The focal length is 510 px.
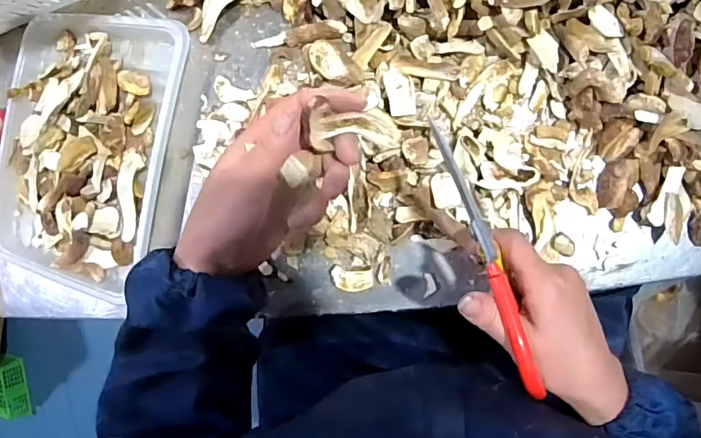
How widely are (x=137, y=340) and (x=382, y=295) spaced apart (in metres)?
0.200

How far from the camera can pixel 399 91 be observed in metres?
0.383

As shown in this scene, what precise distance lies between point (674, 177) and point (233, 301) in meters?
0.358

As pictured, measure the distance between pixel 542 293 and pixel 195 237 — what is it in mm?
212

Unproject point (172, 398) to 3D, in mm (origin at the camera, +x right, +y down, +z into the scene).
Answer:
(-123, 126, 321)

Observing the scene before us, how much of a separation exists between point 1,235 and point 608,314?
0.636 meters

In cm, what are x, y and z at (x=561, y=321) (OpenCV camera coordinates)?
(13.1, 6.3, 28.7)

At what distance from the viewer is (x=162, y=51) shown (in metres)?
0.428

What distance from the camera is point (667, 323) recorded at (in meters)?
0.965

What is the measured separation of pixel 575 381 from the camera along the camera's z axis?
0.931 feet

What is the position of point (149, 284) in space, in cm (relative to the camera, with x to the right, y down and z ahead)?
(-12.5, 4.1, 29.5)

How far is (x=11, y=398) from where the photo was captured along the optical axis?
4.327 ft

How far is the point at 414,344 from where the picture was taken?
0.435 m

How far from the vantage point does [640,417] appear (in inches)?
11.15

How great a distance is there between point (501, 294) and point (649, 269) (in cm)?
19.8

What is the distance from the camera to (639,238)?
1.256ft

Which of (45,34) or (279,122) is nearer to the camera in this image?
(279,122)

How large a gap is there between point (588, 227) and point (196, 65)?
0.368 m

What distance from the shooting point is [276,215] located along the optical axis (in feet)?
1.029
